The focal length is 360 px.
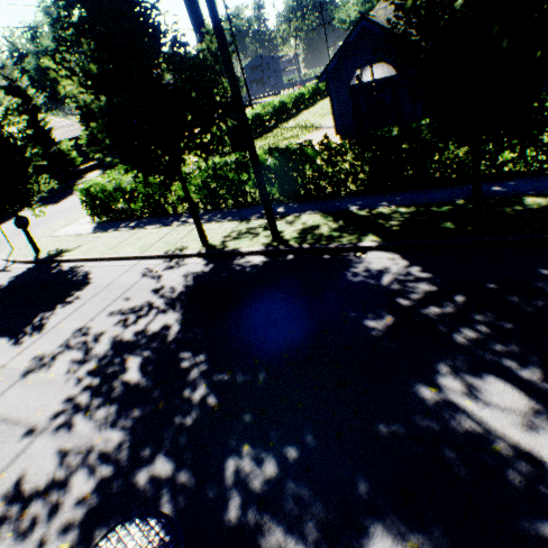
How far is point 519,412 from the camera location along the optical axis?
162 inches

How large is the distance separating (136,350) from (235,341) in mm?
2005

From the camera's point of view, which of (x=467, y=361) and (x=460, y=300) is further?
(x=460, y=300)

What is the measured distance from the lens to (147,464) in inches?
189

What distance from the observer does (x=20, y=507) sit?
476 centimetres

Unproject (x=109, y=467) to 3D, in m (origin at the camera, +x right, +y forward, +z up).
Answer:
(-2.12, 4.90, -2.46)

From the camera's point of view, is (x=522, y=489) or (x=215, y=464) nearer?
(x=522, y=489)

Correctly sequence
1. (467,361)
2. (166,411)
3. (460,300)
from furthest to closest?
(460,300) > (166,411) > (467,361)

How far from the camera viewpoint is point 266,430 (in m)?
4.75

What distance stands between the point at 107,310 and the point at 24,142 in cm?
775

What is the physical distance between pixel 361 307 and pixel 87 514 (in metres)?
4.70

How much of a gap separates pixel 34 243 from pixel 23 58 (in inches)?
3244

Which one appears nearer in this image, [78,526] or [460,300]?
[78,526]

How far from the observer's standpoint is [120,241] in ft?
41.6

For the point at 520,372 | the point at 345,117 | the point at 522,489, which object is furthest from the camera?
the point at 345,117

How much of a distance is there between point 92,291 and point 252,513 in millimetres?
7811

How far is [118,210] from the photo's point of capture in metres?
16.1

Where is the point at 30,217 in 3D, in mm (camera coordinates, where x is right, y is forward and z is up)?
(-14734, 21613, 3510)

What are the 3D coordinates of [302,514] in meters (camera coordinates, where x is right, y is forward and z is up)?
(0.28, 3.83, -2.37)

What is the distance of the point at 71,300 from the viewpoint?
9712mm

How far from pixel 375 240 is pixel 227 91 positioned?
543 centimetres

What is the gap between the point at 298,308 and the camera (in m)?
6.82

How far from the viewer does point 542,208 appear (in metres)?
7.43
